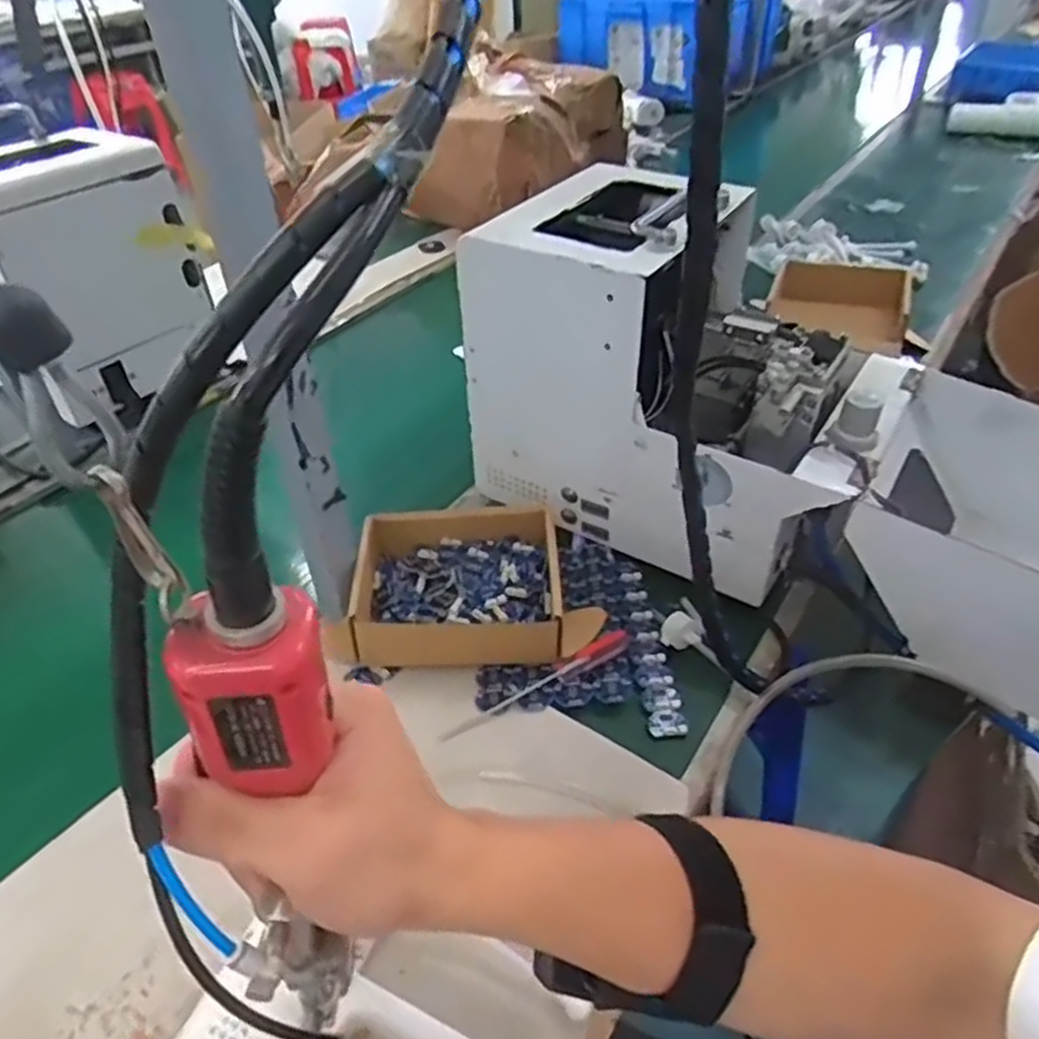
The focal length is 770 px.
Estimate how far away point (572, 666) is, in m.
0.588
